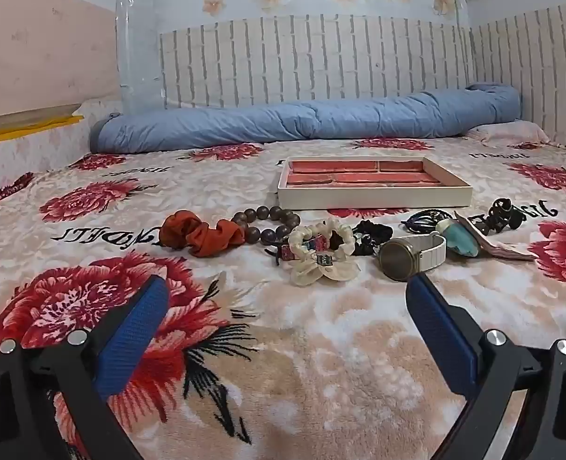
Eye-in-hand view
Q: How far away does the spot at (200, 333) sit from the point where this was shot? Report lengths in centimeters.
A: 20.7 cm
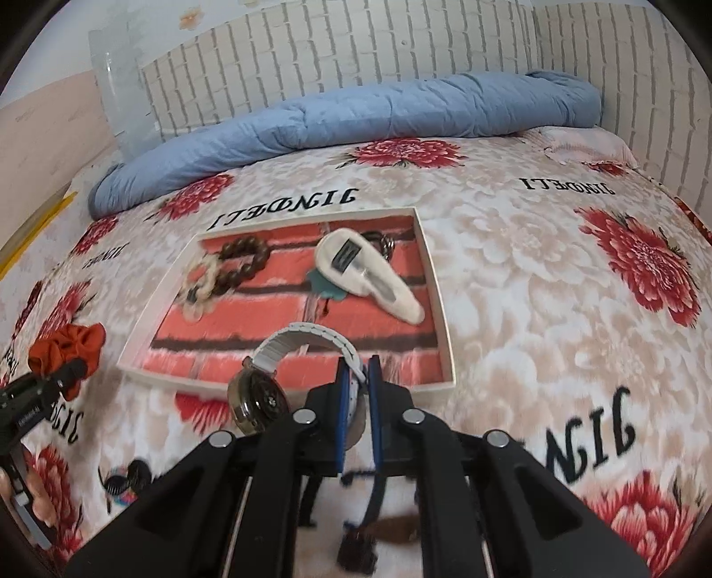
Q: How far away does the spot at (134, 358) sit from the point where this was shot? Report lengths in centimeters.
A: 23.0 cm
